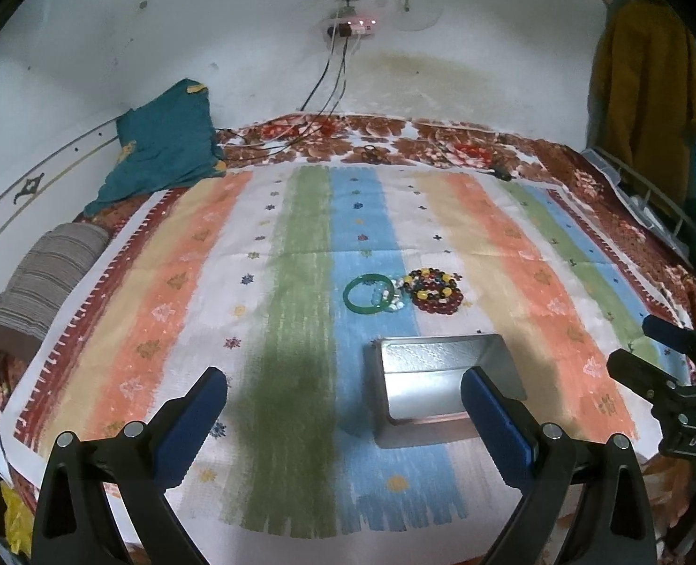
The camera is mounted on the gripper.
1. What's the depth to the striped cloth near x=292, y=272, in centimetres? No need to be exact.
about 44 cm
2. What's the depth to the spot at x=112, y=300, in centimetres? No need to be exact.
about 38 cm
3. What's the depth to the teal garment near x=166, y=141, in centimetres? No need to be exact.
about 73 cm
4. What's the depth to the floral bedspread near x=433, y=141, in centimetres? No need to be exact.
about 89 cm
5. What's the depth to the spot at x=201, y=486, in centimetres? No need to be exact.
about 20 cm
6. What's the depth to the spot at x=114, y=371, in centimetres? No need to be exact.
about 28 cm
